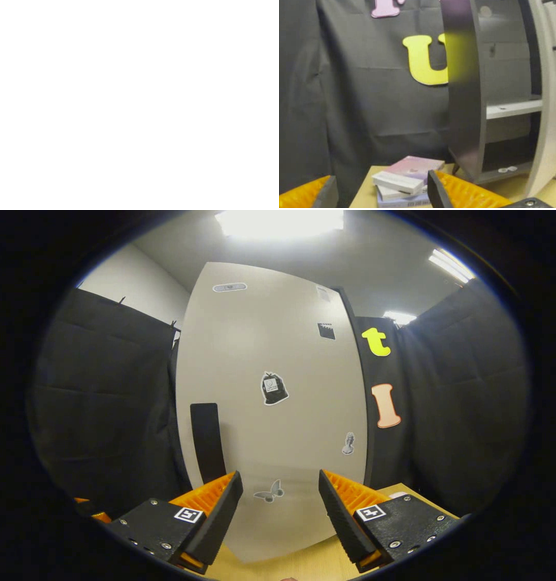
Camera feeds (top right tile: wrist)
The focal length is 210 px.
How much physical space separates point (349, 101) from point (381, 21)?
577 mm

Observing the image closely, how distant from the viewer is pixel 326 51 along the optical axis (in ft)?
3.39

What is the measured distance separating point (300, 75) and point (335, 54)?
251 mm

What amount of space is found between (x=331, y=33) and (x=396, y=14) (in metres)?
0.42

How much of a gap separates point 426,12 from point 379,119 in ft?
2.56

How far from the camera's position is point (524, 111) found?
522mm

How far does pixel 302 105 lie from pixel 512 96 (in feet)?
3.23

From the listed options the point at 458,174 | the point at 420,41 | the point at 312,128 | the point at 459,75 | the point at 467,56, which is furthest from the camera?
the point at 420,41

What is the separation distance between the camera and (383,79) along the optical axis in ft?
3.53

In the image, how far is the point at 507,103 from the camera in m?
0.65

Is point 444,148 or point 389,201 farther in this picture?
point 444,148

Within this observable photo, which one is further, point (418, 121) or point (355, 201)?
point (418, 121)

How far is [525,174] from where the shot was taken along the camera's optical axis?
719mm

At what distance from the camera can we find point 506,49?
0.78 meters

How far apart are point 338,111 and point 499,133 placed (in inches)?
32.38

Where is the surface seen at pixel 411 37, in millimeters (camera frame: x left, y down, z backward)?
(25, -429, -1107)

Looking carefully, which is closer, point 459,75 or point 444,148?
point 459,75

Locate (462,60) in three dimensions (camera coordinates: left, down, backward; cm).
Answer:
(-14.1, -14.7, -59.7)

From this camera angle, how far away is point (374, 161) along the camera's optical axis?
108.5 cm

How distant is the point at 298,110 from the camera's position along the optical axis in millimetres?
864

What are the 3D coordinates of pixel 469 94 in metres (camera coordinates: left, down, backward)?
(-0.149, -0.027, -0.566)

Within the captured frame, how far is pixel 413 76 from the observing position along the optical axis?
1094mm

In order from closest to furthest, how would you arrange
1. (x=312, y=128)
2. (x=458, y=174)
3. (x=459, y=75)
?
(x=459, y=75) → (x=458, y=174) → (x=312, y=128)
